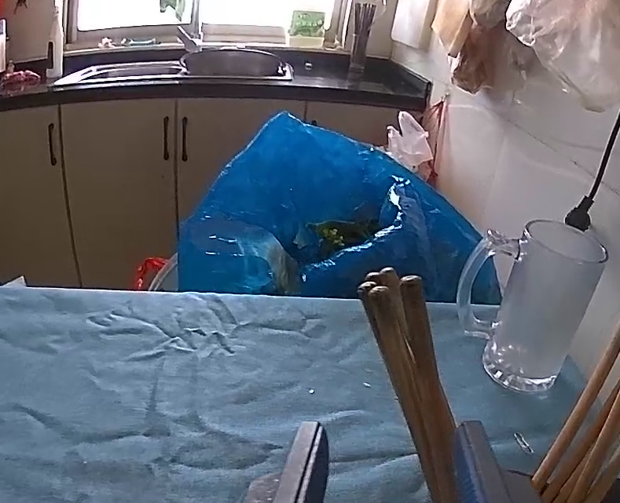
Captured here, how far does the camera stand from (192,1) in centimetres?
153.8

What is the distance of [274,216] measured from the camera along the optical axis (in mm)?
748

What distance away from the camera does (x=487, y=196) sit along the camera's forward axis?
3.089ft

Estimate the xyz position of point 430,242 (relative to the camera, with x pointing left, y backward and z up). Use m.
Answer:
(-0.165, -0.653, 0.014)

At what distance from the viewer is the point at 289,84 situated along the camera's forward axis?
51.75 inches

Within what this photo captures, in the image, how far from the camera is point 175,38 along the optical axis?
5.874ft

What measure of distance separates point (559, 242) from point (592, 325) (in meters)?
0.269

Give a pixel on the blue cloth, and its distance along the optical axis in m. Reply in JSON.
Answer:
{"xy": [83, 399], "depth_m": 0.369}

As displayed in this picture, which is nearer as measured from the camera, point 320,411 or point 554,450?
point 554,450

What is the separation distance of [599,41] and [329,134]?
0.415m

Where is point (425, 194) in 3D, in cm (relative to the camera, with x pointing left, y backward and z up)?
(-17.8, -73.9, 9.2)

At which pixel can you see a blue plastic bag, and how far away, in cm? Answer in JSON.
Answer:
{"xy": [311, 210], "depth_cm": 77.8}

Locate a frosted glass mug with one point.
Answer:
(535, 304)

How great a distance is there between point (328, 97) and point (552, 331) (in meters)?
1.087

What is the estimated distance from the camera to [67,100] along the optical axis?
4.114ft

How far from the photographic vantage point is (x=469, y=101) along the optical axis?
1.039m

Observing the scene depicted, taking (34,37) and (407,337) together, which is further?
(34,37)

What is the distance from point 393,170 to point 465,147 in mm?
394

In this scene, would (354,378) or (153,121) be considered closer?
(354,378)

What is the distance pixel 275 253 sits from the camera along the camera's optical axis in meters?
0.744
